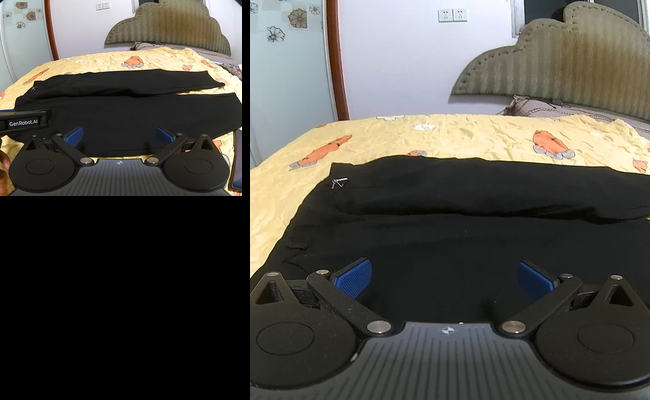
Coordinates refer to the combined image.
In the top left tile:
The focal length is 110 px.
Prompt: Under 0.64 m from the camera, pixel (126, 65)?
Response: Yes

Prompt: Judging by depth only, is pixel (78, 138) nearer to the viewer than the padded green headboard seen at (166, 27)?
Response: Yes

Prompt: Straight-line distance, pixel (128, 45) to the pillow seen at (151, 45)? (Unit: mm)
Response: 373 mm

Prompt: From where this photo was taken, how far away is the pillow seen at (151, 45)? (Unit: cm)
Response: 104.6 cm

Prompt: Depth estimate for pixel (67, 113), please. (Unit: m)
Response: 0.251 m

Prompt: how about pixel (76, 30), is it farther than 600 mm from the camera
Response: Yes

